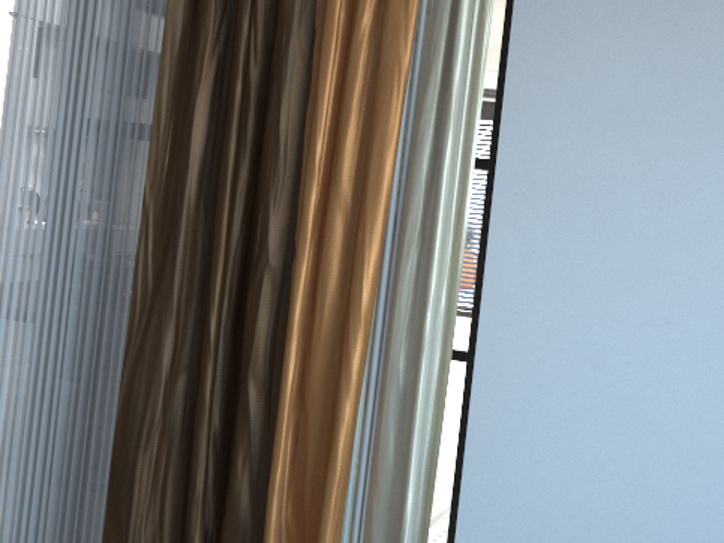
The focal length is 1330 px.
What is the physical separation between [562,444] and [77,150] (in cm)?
150

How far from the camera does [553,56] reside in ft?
10.5

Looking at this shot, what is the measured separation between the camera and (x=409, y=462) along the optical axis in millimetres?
3204

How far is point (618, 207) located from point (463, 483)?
78 centimetres

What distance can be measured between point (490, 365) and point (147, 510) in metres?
0.93

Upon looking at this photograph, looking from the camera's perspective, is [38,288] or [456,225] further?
[38,288]

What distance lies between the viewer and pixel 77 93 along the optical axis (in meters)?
3.62

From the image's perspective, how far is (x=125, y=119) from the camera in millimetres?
3552

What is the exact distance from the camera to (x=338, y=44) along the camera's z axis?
3.31 m

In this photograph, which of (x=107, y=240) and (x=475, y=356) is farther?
(x=107, y=240)

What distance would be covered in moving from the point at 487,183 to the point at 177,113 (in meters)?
0.82

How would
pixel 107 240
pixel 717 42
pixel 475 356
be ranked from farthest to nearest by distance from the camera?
pixel 107 240, pixel 475 356, pixel 717 42

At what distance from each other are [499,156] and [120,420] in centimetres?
115

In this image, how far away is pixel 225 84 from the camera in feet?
11.1

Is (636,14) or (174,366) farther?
(174,366)

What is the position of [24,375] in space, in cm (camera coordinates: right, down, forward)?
(-90, 28, 366)

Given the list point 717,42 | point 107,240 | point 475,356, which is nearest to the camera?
point 717,42

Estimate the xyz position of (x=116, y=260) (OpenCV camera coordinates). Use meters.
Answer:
(-0.65, -0.03, 3.56)

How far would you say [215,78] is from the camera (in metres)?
3.37

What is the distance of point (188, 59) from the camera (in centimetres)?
336

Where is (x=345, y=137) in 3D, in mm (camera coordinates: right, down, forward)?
(-40, -333, 3290)

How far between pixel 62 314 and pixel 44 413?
268mm

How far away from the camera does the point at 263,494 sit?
3378 millimetres
